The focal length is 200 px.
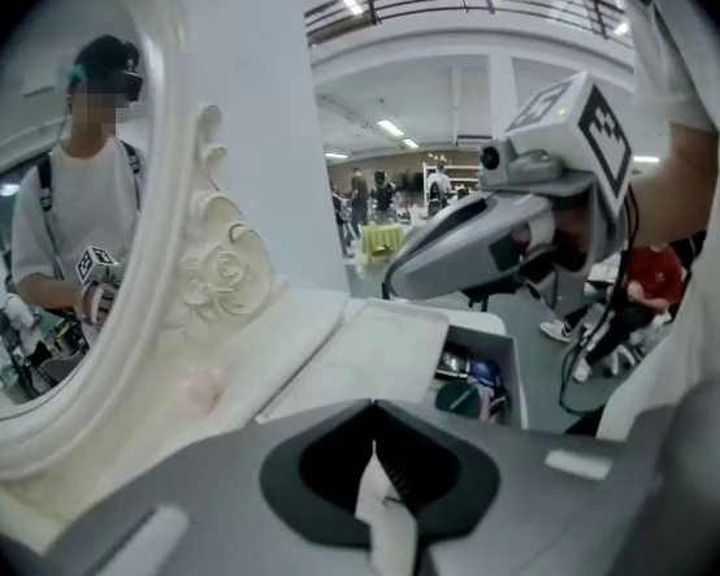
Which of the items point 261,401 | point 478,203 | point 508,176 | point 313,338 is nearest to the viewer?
point 508,176

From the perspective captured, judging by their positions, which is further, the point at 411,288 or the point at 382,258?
the point at 382,258

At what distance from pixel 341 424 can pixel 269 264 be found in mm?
309

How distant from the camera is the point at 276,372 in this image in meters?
0.206

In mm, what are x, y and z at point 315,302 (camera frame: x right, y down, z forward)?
(-78, 25, 336)

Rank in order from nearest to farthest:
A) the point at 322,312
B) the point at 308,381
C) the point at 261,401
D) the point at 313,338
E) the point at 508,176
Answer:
the point at 508,176
the point at 261,401
the point at 308,381
the point at 313,338
the point at 322,312

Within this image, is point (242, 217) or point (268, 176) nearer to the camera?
point (242, 217)

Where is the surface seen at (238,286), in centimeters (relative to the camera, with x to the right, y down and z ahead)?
(-18.1, -0.4, 26.7)

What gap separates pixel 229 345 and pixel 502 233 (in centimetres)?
33.6

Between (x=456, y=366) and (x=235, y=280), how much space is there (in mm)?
335

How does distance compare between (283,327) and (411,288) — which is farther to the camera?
(283,327)

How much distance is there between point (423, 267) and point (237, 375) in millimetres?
242

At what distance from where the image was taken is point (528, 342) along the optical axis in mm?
1173

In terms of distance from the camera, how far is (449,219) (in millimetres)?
142

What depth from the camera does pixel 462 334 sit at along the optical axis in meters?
0.268

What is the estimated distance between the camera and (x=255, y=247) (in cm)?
29.7

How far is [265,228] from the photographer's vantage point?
35.7cm

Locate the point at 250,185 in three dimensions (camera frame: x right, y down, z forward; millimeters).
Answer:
(-201, -191, 316)

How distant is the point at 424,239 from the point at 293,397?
204 mm

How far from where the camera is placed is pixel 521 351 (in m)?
1.121

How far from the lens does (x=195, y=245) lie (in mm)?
213

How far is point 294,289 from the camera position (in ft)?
1.268

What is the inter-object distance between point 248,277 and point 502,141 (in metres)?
0.345
